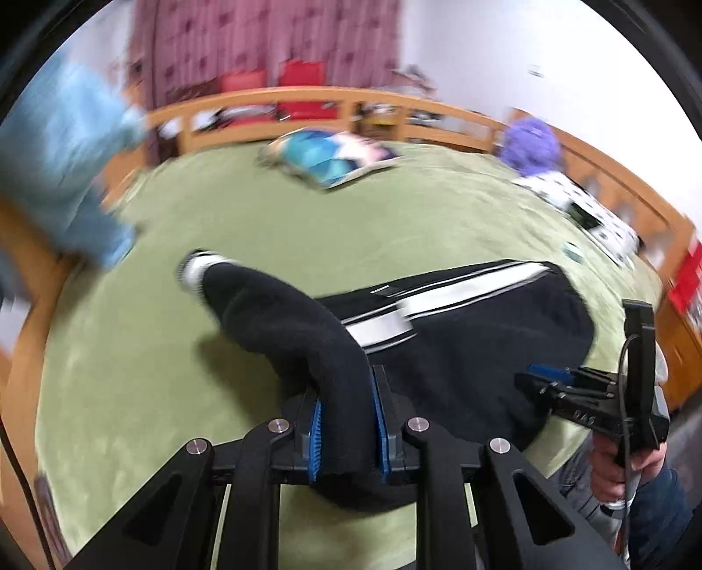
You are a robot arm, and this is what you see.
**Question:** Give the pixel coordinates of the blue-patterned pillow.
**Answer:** (325, 158)

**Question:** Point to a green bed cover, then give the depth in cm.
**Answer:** (176, 395), 25.0 centimeters

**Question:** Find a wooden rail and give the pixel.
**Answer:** (307, 94)

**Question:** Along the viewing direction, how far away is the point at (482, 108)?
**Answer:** 139.4 centimeters or so.

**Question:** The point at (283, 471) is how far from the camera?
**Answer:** 6.9 centimeters or so.

